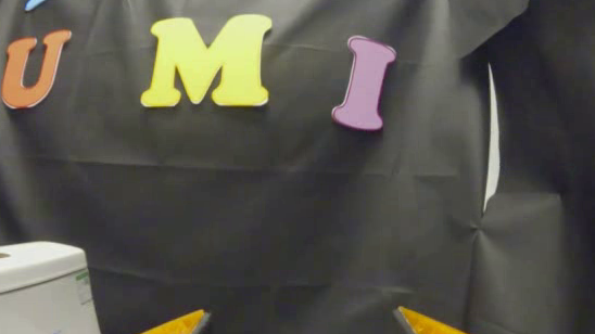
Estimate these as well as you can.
the spot at pixel (567, 97)-the spot at pixel (30, 136) closer to camera = spot at pixel (567, 97)
the spot at pixel (108, 331) distance to camera (centimetres) = 94
camera range to the spot at pixel (378, 131) (centimetres) = 95
camera range to the spot at pixel (414, 238) (centimetres) = 89
sensor-to-spot at pixel (38, 146) distance (centimetres) = 91
the spot at pixel (315, 293) depth estimate (centimetres) = 97
the spot at pixel (567, 97) to the spot at pixel (414, 238) dist (centimetres) = 58
